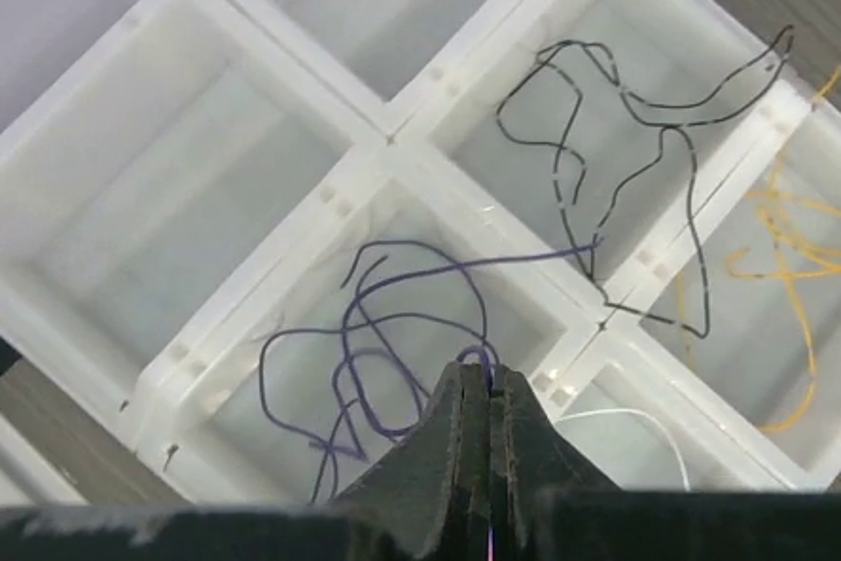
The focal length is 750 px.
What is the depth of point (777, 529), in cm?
3.4
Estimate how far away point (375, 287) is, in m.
0.385
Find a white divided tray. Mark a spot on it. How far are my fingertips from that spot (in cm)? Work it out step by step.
Where the fingertips would meet: at (486, 389), depth ≈ 14.9 cm
White divided tray: at (99, 232), depth ≈ 37.5 cm
Ahead = object depth - fingertip depth = 37.5 - 14.9 = 22.6 cm
Right of the fingertips ≈ -20.2 cm
Down from the fingertips ≈ -5.2 cm
Distance = sqrt(ahead^2 + right^2 + down^2) = sqrt(22.6^2 + (-20.2)^2 + (-5.2)^2) = 30.8 cm
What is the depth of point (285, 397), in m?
0.377
